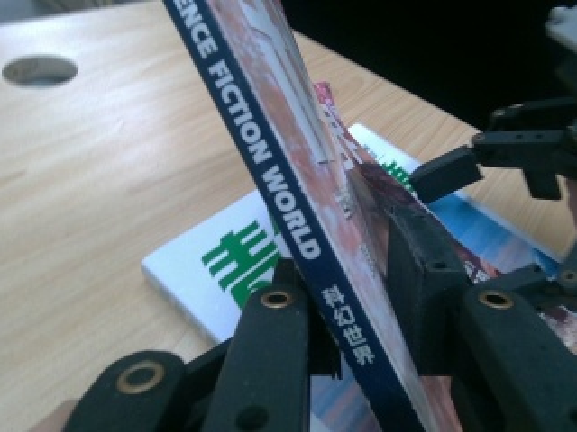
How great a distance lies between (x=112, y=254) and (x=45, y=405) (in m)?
0.076

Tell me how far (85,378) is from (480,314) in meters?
0.170

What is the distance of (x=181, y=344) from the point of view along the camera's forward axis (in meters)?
0.188

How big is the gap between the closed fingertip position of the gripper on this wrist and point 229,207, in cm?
12.7

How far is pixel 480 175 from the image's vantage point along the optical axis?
0.226 meters

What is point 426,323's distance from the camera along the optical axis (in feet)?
0.246

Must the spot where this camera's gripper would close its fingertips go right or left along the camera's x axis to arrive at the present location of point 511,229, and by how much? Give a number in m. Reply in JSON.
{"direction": "right", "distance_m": 0.131}

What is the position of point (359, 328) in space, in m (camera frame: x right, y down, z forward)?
(0.012, 0.019, 0.065)

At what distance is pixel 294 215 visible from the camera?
0.208ft

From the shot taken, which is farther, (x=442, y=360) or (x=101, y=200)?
(x=101, y=200)

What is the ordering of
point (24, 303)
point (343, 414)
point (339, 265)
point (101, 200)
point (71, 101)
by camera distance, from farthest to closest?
point (71, 101) → point (101, 200) → point (24, 303) → point (343, 414) → point (339, 265)

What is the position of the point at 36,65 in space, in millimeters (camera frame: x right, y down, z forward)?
(-205, -124, 335)

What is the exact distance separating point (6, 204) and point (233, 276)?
139 millimetres

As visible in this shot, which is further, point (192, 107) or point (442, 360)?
point (192, 107)

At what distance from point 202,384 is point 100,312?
0.488 feet

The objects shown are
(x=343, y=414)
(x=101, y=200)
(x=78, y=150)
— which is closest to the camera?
(x=343, y=414)

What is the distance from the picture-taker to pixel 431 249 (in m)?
0.083

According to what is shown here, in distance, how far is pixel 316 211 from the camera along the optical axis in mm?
63

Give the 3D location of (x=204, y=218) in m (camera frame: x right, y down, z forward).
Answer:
(-0.050, 0.002, 0.241)

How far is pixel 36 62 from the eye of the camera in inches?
13.19

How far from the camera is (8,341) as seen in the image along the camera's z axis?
18.0cm

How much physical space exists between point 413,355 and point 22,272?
20.0cm

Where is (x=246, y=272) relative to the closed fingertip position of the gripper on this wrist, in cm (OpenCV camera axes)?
(-4.1, 2.2, 8.6)

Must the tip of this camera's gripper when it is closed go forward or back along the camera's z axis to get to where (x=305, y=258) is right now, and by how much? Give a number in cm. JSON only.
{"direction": "back", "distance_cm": 4.6}

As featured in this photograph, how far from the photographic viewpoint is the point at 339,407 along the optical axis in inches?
6.50

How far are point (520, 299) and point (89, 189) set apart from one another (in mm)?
242

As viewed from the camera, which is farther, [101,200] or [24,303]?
[101,200]
